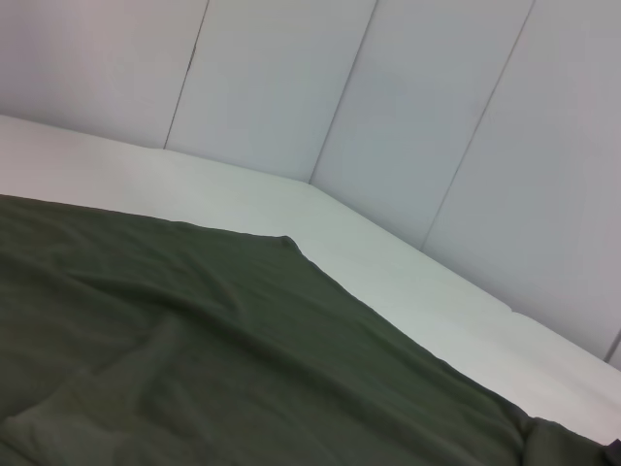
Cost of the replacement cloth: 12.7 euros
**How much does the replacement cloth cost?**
12.7 euros

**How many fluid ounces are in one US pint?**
16 US fluid ounces

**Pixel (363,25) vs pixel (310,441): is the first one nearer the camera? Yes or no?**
no

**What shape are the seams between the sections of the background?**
They are thin, straight lines.

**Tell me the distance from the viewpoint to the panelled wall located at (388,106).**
47.3 inches

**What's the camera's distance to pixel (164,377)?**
15.7 inches

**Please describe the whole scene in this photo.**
A dark green cloth lies crumpled across a plain white surface. Behind it stands a pale wall divided by thin dark seams, which look slanted because the camera is tilted. A small dark shape shows at the bottom right corner.

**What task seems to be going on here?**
It may be handling or folding a piece of fabric, though no action is clearly shown.

